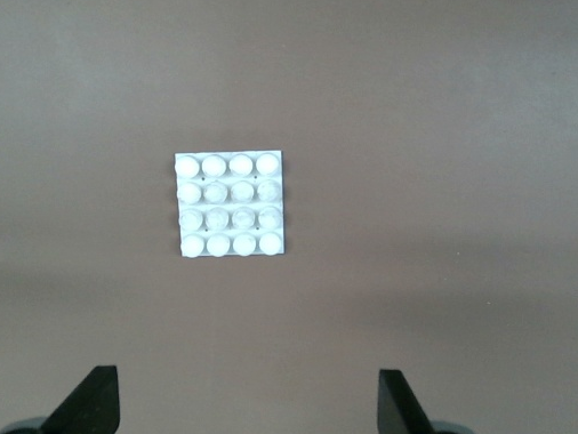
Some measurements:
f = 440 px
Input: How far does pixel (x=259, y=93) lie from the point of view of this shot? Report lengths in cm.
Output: 52.5
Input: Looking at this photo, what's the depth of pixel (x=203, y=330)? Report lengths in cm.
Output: 57.7
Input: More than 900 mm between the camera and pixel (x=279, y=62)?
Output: no
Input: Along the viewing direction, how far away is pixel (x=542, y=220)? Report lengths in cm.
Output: 55.5
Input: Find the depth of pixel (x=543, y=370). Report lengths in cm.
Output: 59.1
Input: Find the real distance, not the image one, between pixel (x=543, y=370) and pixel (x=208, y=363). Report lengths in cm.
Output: 44.7
